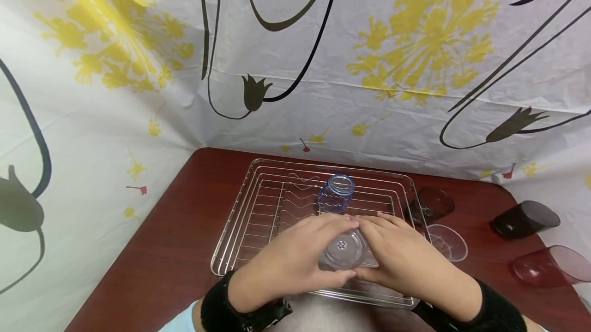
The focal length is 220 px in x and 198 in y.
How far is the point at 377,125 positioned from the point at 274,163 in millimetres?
293

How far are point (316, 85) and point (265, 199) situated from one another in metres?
0.35

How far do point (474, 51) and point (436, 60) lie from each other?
5.8cm

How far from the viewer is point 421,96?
47.2 cm

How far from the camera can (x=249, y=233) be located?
1.742ft

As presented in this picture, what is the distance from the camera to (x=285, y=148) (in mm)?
674

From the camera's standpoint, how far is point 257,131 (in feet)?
2.08

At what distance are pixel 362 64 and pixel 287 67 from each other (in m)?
0.15

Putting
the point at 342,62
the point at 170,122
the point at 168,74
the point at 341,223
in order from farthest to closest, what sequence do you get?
1. the point at 170,122
2. the point at 168,74
3. the point at 342,62
4. the point at 341,223

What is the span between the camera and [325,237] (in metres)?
0.26

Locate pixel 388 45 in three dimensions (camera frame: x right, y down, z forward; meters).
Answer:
(0.176, -0.249, 0.403)

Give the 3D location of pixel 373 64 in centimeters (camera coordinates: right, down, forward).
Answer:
(16.0, -22.5, 43.3)

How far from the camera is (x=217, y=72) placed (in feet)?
1.68

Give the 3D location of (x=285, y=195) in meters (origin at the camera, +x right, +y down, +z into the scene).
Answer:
(-0.023, 0.092, 0.598)

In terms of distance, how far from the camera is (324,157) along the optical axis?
673 mm

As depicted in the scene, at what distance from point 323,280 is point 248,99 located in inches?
18.19

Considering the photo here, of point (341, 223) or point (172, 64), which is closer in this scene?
point (341, 223)

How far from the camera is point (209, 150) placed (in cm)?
78.0

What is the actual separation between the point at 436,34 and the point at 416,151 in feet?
1.06

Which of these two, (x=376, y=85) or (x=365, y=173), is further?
(x=365, y=173)

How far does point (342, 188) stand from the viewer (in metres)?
0.53

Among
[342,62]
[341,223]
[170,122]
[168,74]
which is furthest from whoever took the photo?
[170,122]

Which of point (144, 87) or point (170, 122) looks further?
point (170, 122)
